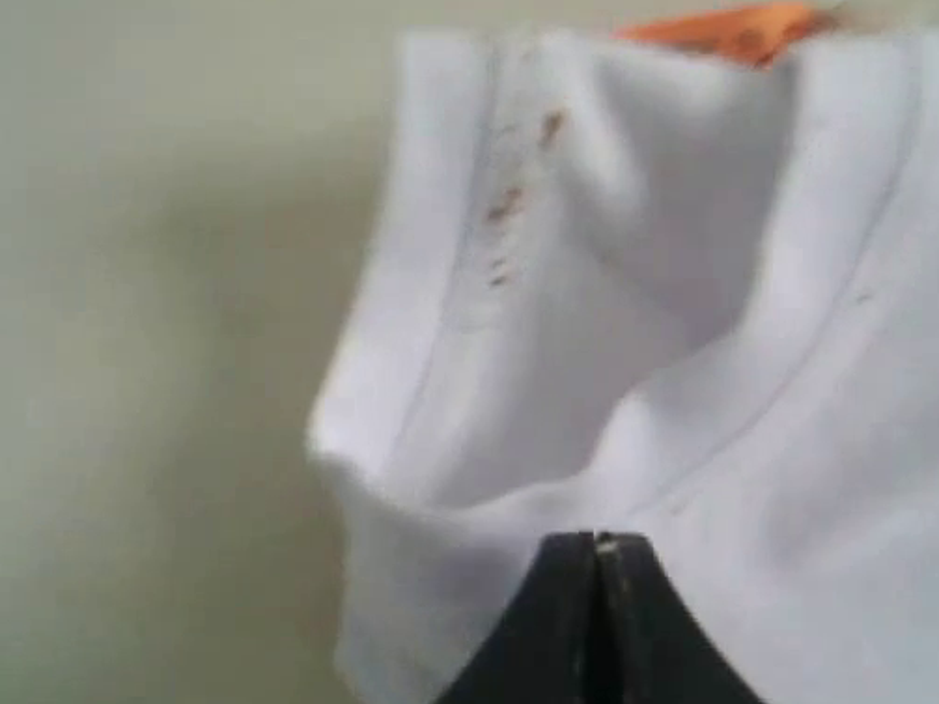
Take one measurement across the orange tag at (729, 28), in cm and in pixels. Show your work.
True span ≈ 1.1 cm
Edges: (728, 10), (733, 60)
Span in pixels = √((733 - 728)² + (60 - 10)²) = 50 px
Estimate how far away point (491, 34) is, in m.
0.186
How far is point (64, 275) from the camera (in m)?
0.181
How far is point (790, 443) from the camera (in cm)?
16.8
